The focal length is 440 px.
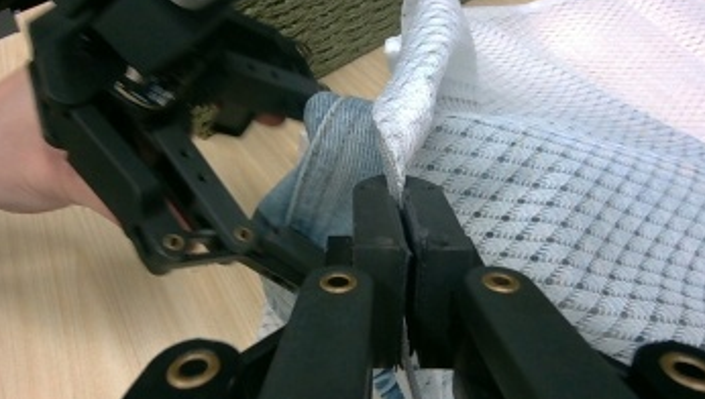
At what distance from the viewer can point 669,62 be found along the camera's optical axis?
0.304 metres

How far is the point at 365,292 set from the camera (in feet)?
0.232

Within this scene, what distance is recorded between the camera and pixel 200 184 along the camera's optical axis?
0.137 metres

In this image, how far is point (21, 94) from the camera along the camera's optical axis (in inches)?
6.17

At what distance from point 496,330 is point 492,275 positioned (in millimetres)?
14

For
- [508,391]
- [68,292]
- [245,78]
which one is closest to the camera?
[508,391]

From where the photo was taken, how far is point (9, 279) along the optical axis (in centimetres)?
27.0

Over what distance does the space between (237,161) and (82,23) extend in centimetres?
18.0

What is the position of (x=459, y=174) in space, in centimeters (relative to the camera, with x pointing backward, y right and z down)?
(-16.0, 3.9, -0.9)

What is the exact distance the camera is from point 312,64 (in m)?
0.314

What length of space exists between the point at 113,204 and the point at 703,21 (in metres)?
0.401

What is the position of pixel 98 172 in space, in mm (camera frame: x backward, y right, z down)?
(-130, -75, -8)

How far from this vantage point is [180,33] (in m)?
0.114

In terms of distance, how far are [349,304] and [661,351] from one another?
0.043 m

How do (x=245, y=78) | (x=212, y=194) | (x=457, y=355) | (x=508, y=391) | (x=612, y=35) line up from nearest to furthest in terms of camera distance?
(x=508, y=391)
(x=457, y=355)
(x=212, y=194)
(x=245, y=78)
(x=612, y=35)

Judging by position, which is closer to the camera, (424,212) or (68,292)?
(424,212)

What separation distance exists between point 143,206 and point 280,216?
45mm

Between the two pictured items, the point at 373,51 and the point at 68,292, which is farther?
the point at 373,51

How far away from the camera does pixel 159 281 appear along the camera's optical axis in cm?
25.9

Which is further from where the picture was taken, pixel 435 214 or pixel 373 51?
pixel 373 51

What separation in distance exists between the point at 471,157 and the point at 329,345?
117 millimetres

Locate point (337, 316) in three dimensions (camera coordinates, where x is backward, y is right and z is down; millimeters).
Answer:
(-65, -2, 17)

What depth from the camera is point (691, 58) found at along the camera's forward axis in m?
0.303
